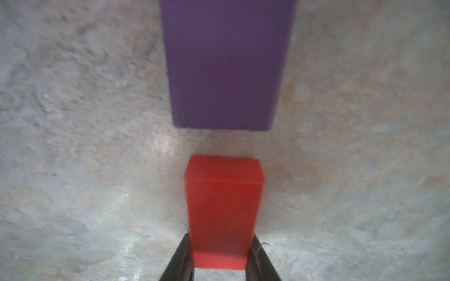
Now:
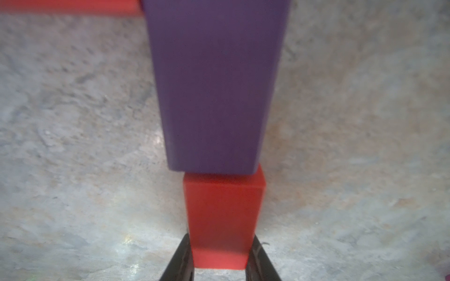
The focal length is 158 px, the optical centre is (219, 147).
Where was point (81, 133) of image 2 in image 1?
[81, 97]
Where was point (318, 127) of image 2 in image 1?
[339, 85]
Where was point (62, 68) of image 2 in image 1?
[62, 16]
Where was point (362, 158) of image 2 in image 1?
[387, 124]
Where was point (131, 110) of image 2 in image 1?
[134, 67]
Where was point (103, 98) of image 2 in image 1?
[104, 53]
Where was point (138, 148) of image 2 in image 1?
[141, 114]
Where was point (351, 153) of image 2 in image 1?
[375, 119]
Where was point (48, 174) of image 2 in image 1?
[47, 146]
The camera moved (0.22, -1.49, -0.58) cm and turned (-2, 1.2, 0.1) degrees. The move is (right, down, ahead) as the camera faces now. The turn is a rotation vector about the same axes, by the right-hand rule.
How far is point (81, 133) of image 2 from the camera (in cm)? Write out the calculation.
Same point in image 1: (81, 97)
Lens distortion: small
With the camera's turn undone = (81, 97) rotated by (2, -1.2, -0.1) degrees = (73, 90)
Disparity in y = 90 − 133 = -43 px
Pixels from centre = 90 − 147 = -57 px
Depth = (focal length × move down − pixels from centre × move ahead) ÷ disparity = (158 × (-1.49) − (-57) × (-0.58)) ÷ (-43) = (-235.42 − 33.06) ÷ (-43) = -268.48 ÷ (-43) = 6.2 cm
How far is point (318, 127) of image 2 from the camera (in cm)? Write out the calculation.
Same point in image 1: (339, 85)
Lens distortion: small
With the camera's turn undone = (339, 85) rotated by (2, -1.2, -0.1) degrees = (335, 79)
Disparity in y = 79 − 127 = -48 px
Pixels from centre = 79 − 147 = -68 px
Depth = (focal length × move down − pixels from centre × move ahead) ÷ disparity = (158 × (-1.49) − (-68) × (-0.58)) ÷ (-48) = (-235.42 − 39.44) ÷ (-48) = -274.86 ÷ (-48) = 5.7 cm
